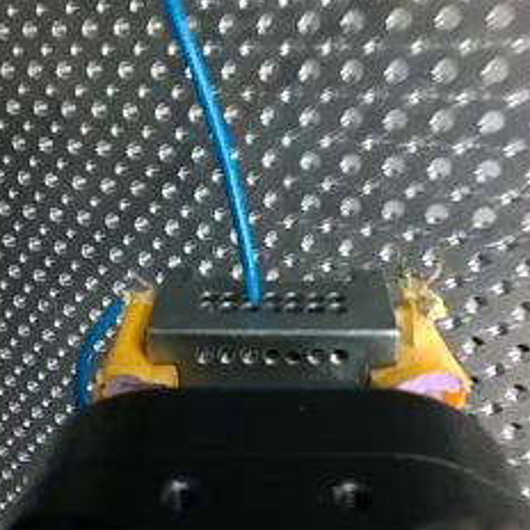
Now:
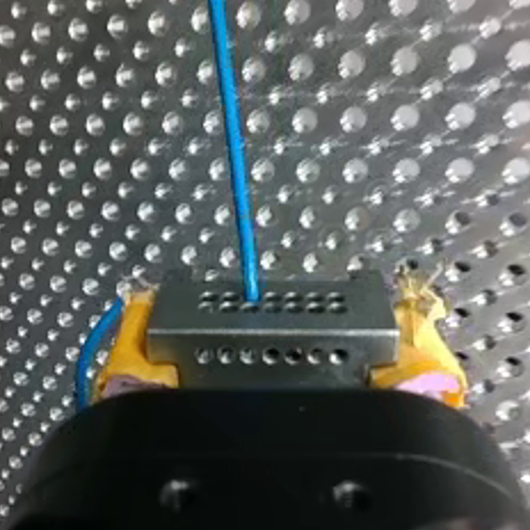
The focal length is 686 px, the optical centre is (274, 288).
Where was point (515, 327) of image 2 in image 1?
[523, 367]
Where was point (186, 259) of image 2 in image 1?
hidden
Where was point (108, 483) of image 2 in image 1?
on the gripper
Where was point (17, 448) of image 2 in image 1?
hidden
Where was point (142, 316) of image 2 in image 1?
on the gripper
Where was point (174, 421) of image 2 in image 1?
on the gripper
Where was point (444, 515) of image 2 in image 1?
on the gripper
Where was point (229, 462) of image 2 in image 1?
on the gripper
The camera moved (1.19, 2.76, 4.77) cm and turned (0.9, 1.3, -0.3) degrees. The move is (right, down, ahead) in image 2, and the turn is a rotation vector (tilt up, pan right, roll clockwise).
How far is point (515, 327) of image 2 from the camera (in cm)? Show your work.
Match in image 1: (523, 367)
Lens distortion: small
Corrected for the turn = (523, 367) rotated by (-0.9, -1.3, 0.3) degrees = (506, 379)
Disparity in y = 379 - 327 = 52 px
Pixels from centre = 379 - 288 = 91 px
Depth = (focal length * move down - pixels from centre * move ahead) / disparity = (686 * 2.76 - 91 * 4.77) / 52 = (1893.36 - 434.07) / 52 = 1459.29 / 52 = 28.1 cm
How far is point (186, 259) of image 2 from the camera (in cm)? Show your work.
Match in image 1: hidden, so can't triangulate
Depth by eye ≈ 33.8 cm
